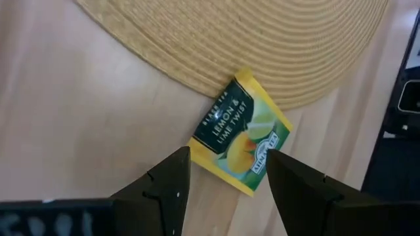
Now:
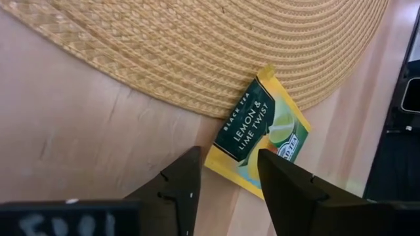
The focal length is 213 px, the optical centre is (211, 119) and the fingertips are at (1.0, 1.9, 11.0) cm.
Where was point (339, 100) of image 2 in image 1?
[338, 99]
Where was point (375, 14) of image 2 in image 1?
[371, 22]
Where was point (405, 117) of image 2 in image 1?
[401, 117]
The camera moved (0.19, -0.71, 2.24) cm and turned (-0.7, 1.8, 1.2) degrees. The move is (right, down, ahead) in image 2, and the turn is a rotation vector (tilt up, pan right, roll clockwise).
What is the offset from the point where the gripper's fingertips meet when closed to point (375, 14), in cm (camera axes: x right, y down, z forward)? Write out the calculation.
In image 1: (371, 22)
Lens distortion: small
Without the rotation = (371, 22) rotated by (0.7, -1.8, -1.2) degrees = (360, 18)
Parallax in x = 360 - 375 = -15 px
Pixels from centre = 360 - 211 = 149 px
Depth = (focal length * move right - pixels from centre * move ahead) / parallax = (213 * 0.19 - 149 * 2.24) / (-15) = (40.47 - 333.76) / (-15) = -293.29 / (-15) = 19.6 cm
Right of the camera ≈ 15.2 cm
Down from the camera ≈ -9.8 cm
From the fingertips = (right, down, depth) - fingertips = (15.2, -9.8, 19.6) - (1.0, 1.9, 11.0) = (14.2, -11.7, 8.6) cm
Is that point where the fingertips would close? no
